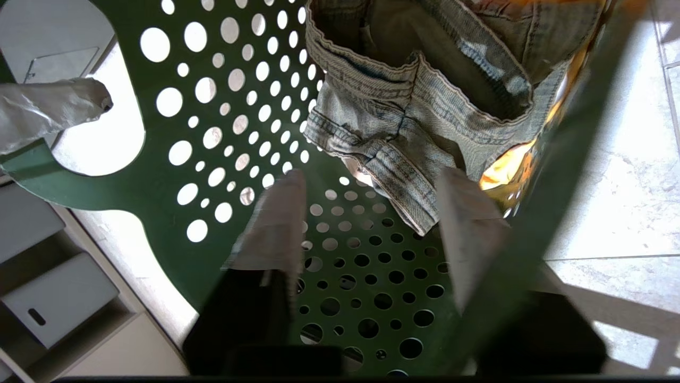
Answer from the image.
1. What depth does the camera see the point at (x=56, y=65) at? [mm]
713
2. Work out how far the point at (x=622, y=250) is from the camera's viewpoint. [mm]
375
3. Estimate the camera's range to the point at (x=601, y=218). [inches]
14.6
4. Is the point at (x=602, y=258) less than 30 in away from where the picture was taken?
yes
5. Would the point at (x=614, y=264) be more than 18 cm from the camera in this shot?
yes
